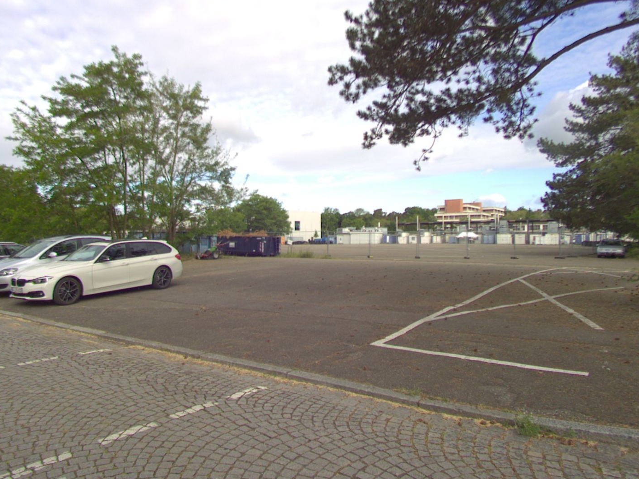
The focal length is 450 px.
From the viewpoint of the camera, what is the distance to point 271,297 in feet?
36.1

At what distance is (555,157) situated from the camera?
43.2 metres

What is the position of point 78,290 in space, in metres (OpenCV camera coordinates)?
(-5.78, 1.18, 10.32)

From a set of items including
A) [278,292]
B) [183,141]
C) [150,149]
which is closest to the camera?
[278,292]

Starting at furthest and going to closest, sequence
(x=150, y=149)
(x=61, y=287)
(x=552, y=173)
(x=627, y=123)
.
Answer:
1. (x=552, y=173)
2. (x=627, y=123)
3. (x=150, y=149)
4. (x=61, y=287)

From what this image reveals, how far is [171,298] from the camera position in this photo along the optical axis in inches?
432

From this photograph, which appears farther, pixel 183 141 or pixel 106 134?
pixel 183 141

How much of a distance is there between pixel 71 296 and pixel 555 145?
45091mm

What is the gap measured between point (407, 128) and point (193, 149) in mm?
16838

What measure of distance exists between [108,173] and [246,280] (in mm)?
8636

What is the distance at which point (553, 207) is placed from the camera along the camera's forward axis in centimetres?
4752

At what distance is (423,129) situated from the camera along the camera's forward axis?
1252 centimetres

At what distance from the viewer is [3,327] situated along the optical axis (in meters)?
7.95

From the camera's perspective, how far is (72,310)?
9510mm

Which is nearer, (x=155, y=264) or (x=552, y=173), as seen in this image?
(x=155, y=264)

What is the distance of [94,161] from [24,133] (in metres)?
3.13

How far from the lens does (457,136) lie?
12333mm

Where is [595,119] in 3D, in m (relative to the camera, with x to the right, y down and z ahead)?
(25.43, -10.83, 44.12)

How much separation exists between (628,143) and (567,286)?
108 ft

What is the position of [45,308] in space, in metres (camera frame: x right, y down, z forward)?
(-6.33, 1.55, 9.90)

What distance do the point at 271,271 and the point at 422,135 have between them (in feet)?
27.1

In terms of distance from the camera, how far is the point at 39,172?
19827 millimetres

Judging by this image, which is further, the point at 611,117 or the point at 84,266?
the point at 611,117
